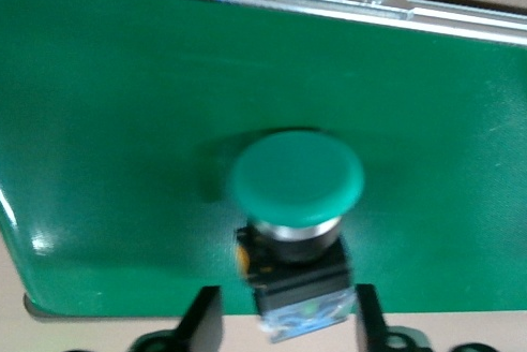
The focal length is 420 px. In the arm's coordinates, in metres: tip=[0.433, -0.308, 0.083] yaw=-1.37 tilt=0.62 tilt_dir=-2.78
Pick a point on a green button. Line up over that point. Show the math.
Green button: pixel (296, 177)
Spot straight below the gripper: (289, 306)
Error right in the image ≈ 0.007 m
Error up in the image ≈ 0.064 m
Image right, in the arm's axes = (cos(yaw), sin(yaw)) = (cos(-1.37), sin(-1.37)) = (0.199, -0.980)
Image up, in the arm's axes = (-sin(yaw), cos(yaw)) = (0.980, 0.199)
Move = error right * image right + error up * image up = 0.007 * (0.199, -0.980) + 0.064 * (0.980, 0.199) = (0.064, 0.006) m
Target = tip + move = (0.433, -0.308) + (0.064, 0.006) = (0.497, -0.302) m
Distance to move = sqrt(0.064^2 + 0.006^2) = 0.064 m
Lined up before the move (within 0.02 m)? 0.064 >= 0.02, so no
